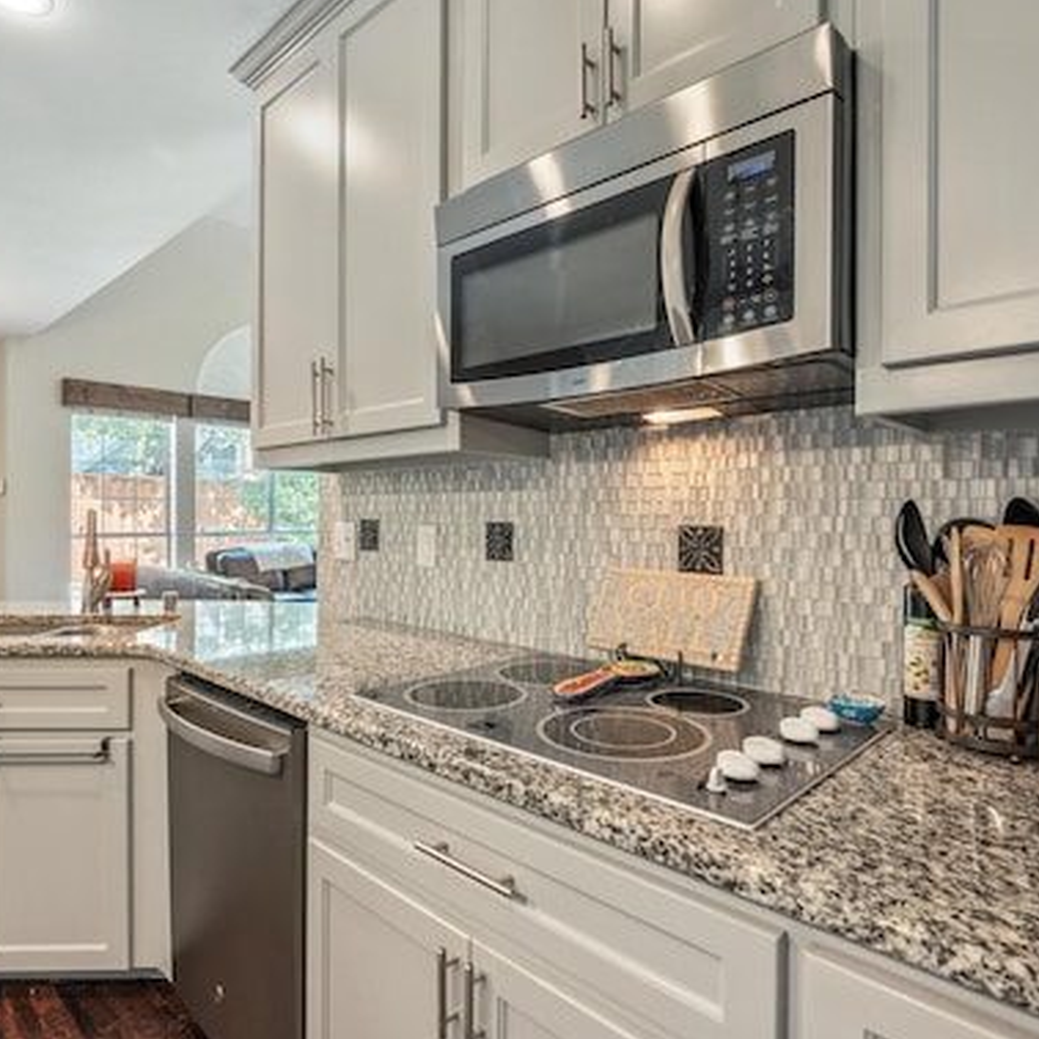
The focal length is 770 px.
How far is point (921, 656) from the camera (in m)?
1.109
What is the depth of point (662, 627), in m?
1.443
